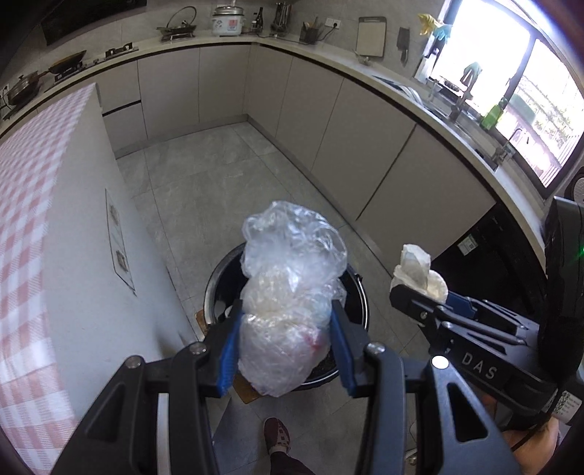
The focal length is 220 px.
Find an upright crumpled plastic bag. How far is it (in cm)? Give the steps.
Position in the image: (292, 277)
Opposite edges: (240, 297), (331, 301)
Size in pixels = √((331 - 240)² + (301 - 297)²) = 91 px
True size ≈ 4.2 cm
Distance = focal length · true size / size in pixels = 220 · 4.2 / 91 = 10.2 cm
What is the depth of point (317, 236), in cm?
10.7
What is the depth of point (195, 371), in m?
0.062
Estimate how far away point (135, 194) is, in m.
1.138
